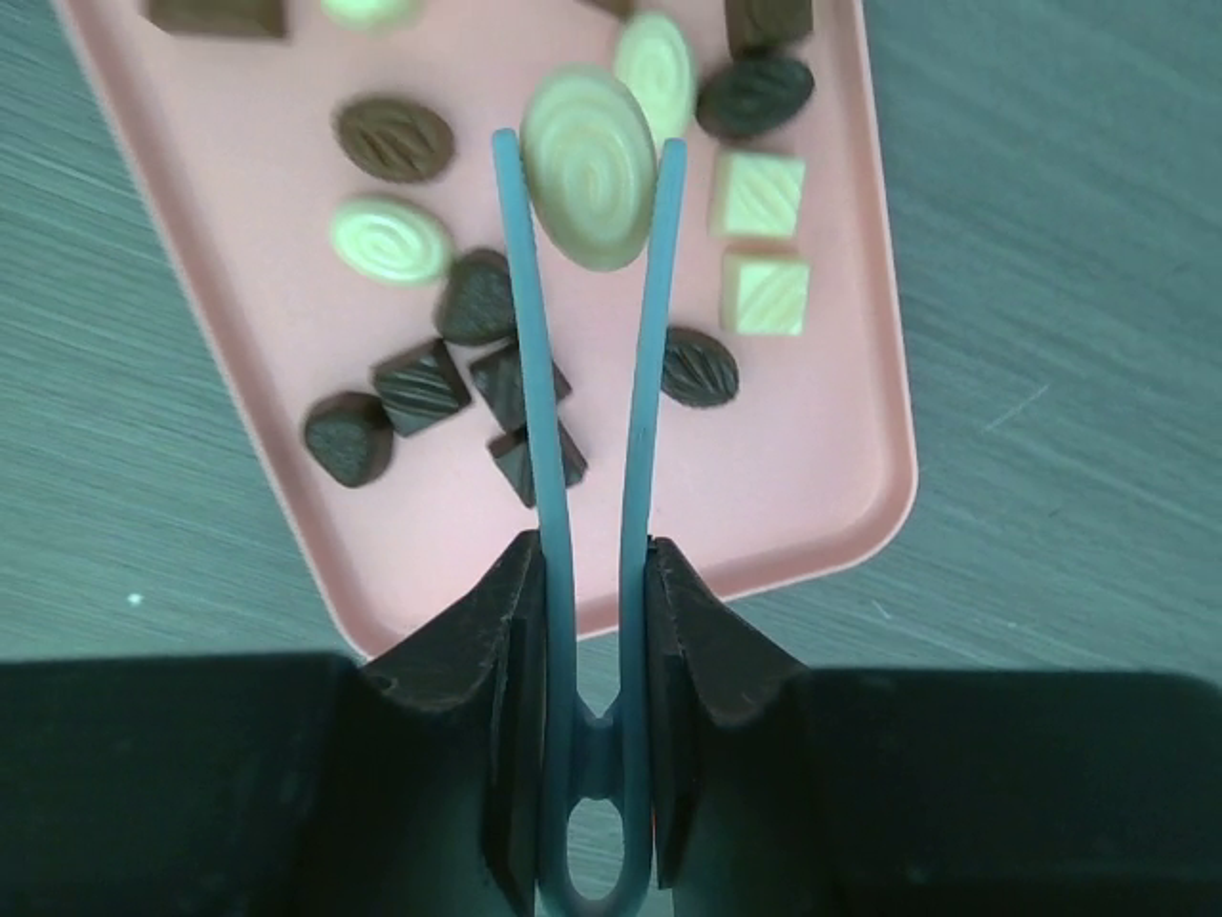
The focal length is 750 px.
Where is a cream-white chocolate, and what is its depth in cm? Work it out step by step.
Location: (587, 144)
Endpoints: (526, 177), (656, 158)
Size in pixels = √((656 - 526)² + (177 - 158)²) = 131 px
Real size ≈ 2.4 cm
Distance from the camera = focal length × real size / size in pixels = 750 × 2.4 / 131 = 13.7 cm
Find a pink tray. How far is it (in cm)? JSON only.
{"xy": [783, 486], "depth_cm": 27.9}
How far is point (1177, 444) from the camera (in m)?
0.290
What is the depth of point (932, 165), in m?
0.246
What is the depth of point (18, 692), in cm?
3.3
